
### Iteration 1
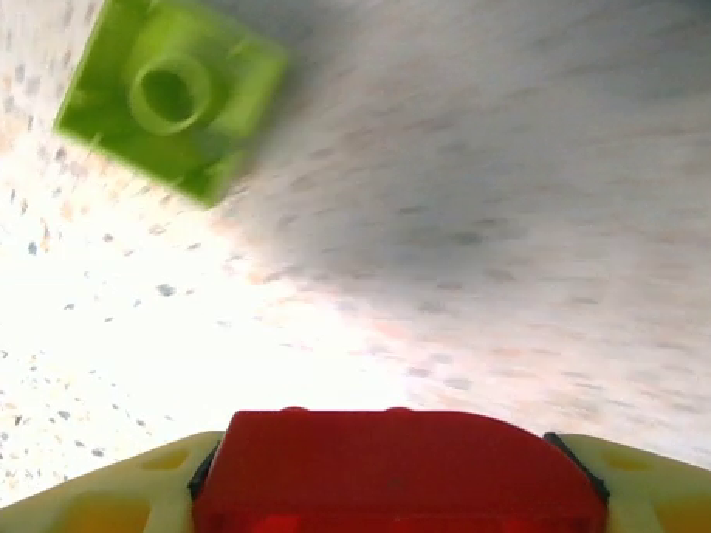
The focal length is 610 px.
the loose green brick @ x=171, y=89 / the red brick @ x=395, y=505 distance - 8.2 cm
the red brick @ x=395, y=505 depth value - 7.0 cm
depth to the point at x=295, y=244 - 13.9 cm
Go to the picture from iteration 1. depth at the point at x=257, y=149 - 13.3 cm

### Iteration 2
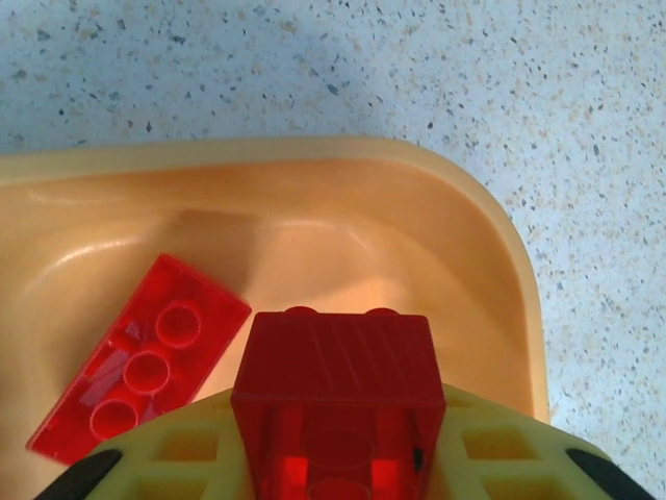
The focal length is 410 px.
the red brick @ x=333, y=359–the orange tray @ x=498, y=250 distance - 6.2 cm
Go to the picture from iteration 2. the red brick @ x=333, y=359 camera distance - 6.9 cm
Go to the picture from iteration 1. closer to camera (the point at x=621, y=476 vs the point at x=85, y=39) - The point at x=621, y=476
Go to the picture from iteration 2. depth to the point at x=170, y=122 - 14.1 cm
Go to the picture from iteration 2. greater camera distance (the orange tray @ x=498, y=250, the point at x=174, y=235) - The point at x=174, y=235
